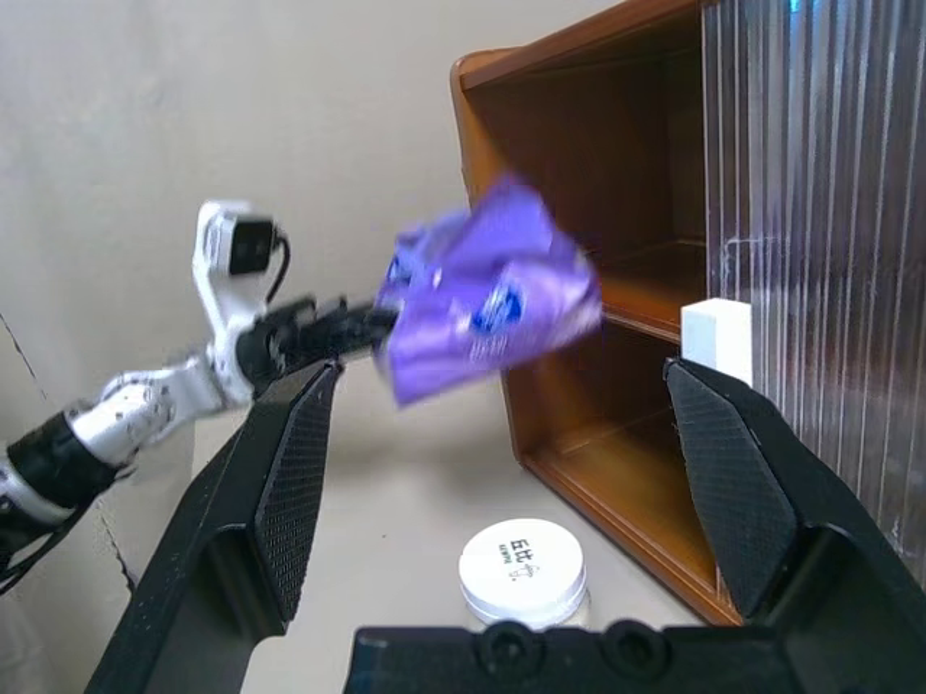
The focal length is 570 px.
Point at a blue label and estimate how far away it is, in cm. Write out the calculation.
Position in the image: (502, 310)
Edges: (483, 333), (517, 293)
Span in the image = √((517 - 483)² + (333 - 293)²) = 52 px
Physical span ≈ 2.5 cm
Depth = focal length · physical span / span in the image = 570 · 2.5 / 52 = 27.4 cm
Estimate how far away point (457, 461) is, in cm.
46.8
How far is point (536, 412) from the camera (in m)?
0.42
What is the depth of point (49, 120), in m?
0.79
